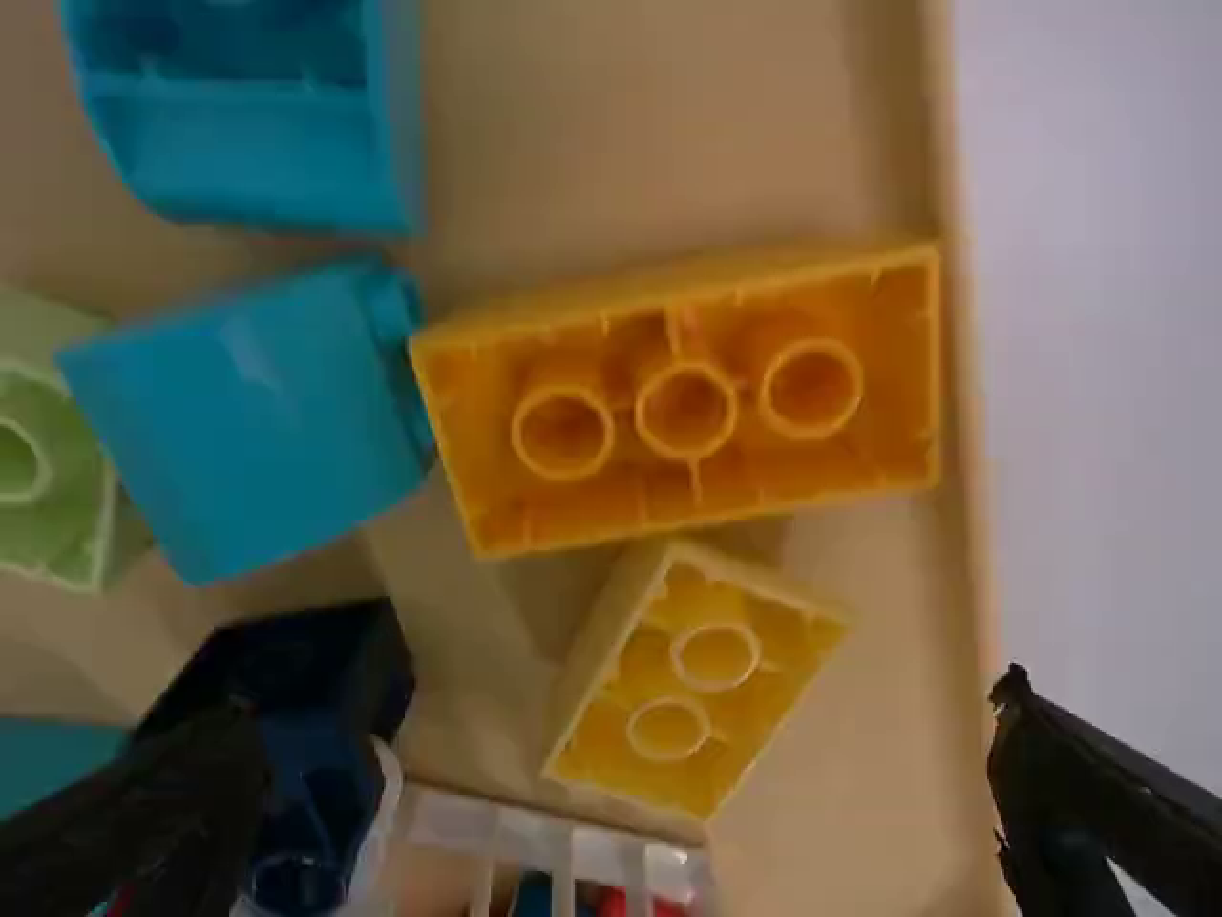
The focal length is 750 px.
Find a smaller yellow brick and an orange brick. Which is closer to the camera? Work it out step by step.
Smaller yellow brick: at (716, 694), depth ≈ 12.4 cm
Orange brick: at (867, 365), depth ≈ 10.0 cm
Depths: 10.0 < 12.4
Closer: orange brick
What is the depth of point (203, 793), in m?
0.081
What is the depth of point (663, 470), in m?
0.108
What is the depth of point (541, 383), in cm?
9.8
